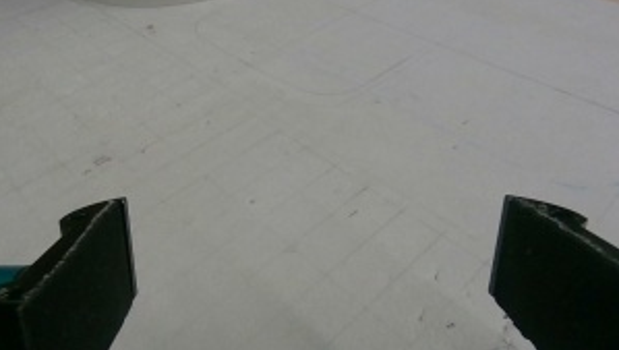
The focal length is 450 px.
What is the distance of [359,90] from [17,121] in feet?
0.640

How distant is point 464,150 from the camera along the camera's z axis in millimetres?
226

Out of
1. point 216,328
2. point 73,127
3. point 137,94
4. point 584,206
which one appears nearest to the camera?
point 216,328

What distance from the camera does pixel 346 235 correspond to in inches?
7.34

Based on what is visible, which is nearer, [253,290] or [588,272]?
[588,272]

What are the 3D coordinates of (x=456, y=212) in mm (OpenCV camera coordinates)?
(61, 16, 196)

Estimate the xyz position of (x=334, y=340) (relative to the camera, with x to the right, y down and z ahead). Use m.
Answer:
(0.008, 0.057, 0.152)

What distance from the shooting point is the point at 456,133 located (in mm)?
235

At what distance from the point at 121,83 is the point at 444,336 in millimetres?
227

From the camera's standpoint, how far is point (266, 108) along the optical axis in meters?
0.251

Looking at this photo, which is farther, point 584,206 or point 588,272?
point 584,206

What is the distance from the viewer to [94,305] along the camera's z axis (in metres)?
0.076

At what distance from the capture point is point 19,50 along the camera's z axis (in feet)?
0.984

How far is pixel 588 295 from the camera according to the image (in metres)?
0.077

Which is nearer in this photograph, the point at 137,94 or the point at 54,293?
the point at 54,293

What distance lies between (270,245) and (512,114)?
149 millimetres

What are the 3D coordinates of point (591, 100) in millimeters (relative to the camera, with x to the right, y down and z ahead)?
(148, -39, 257)

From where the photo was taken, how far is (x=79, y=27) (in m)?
0.325

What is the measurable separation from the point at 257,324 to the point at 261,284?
16mm

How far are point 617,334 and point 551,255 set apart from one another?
0.017 meters

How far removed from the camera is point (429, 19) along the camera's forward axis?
1.073 ft

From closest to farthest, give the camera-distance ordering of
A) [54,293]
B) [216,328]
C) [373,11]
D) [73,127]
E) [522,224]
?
[54,293] < [522,224] < [216,328] < [73,127] < [373,11]
